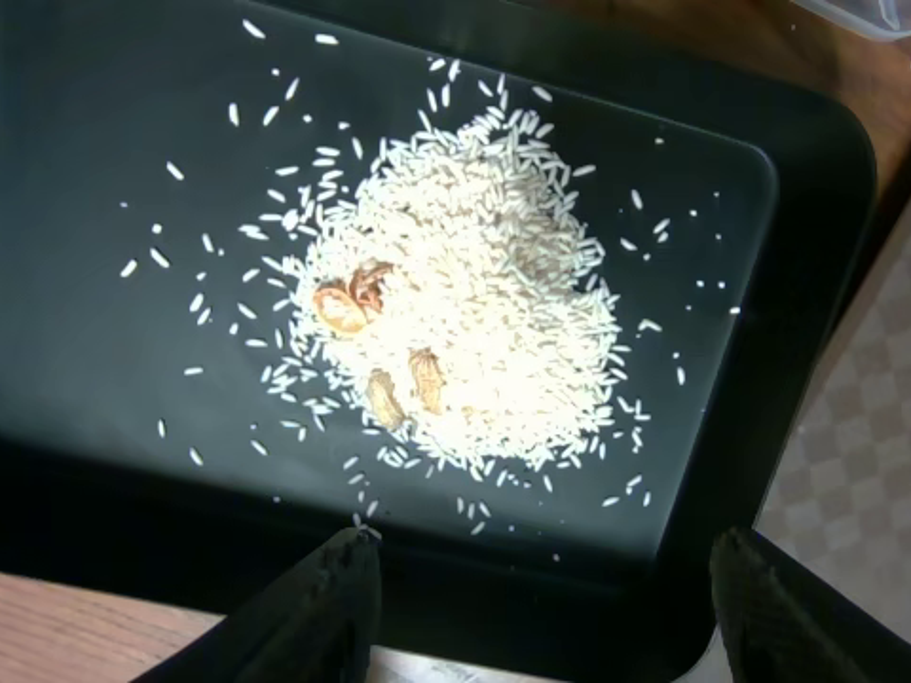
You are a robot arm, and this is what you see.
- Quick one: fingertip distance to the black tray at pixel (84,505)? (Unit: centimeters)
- The fingertips are 19.0cm from the black tray at pixel (84,505).
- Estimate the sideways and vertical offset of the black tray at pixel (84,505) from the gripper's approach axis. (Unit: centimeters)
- The sideways and vertical offset from the gripper's axis to the black tray at pixel (84,505) is 15.3cm to the left and 6.7cm down.
